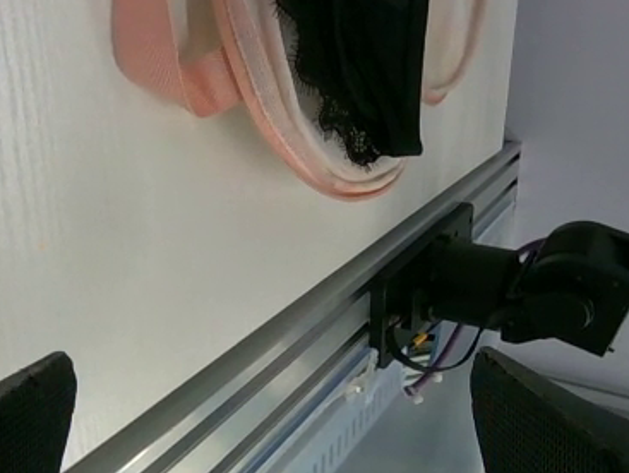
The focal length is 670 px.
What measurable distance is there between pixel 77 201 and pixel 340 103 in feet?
0.399

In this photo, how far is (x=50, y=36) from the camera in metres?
0.194

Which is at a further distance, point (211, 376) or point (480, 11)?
point (480, 11)

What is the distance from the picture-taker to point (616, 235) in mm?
472

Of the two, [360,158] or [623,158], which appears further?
[623,158]

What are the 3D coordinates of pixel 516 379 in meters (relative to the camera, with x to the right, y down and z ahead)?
(0.036, 0.026, 0.122)

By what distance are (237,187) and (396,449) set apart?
357mm

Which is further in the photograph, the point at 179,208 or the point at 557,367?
the point at 557,367

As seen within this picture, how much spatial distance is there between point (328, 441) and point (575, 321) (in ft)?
0.585

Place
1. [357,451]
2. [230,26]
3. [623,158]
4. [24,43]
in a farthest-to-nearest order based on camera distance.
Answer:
[623,158]
[357,451]
[230,26]
[24,43]

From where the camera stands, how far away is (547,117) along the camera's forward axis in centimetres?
75.3

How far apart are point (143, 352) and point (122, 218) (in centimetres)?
5.5

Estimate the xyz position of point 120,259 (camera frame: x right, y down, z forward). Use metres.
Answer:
(-0.069, 0.008, 0.234)

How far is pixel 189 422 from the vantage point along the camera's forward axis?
287 millimetres

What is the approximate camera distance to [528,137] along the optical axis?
2.523ft

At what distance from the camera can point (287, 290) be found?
349 mm

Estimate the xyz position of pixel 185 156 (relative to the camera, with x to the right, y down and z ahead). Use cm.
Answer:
(-4.9, -3.0, 25.8)

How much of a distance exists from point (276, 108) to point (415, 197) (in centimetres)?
27.2

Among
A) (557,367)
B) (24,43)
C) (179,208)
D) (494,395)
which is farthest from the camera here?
(557,367)

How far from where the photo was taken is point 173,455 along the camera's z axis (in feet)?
0.917

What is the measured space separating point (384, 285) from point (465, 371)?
342 mm

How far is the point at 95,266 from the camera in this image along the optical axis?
0.223 meters

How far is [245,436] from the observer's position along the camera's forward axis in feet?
1.089
